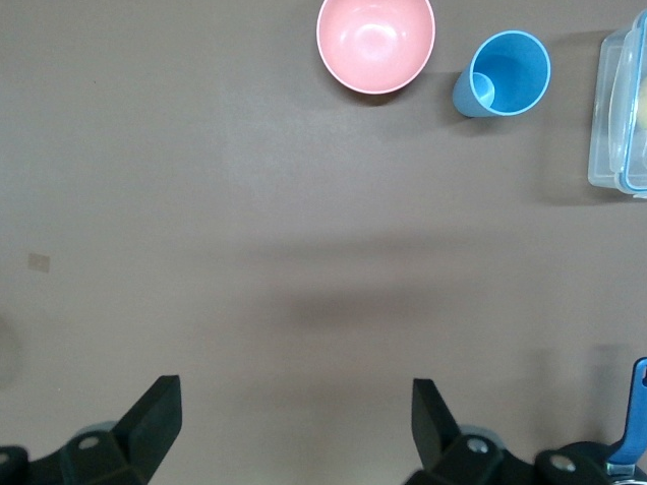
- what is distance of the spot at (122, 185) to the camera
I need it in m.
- 0.535 metres
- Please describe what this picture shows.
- The picture shows a pink bowl, a blue cup and a clear plastic container with a blue rim on a plain greyish surface, with black gripper fingers and part of a blue-handled object along the bottom edge.
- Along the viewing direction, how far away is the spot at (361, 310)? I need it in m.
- 0.555 metres
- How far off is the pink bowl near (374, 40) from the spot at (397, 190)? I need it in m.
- 0.190 metres
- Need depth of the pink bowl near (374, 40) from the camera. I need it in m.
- 0.488 metres
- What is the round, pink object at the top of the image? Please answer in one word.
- Bowl
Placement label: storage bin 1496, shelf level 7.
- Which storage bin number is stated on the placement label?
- The placement label states storage bin 1496.
